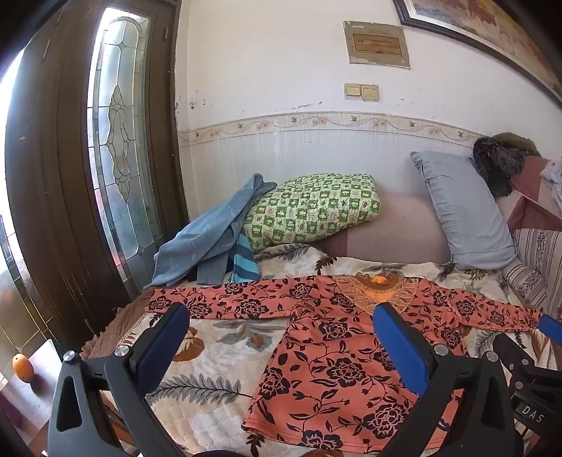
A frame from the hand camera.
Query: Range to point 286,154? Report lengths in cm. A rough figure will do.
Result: 106
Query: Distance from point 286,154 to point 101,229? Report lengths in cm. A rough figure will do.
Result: 97
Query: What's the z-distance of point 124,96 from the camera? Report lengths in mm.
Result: 653
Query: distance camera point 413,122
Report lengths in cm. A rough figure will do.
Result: 79
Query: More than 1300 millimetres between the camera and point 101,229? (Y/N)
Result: N
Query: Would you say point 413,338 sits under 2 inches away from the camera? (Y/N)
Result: N
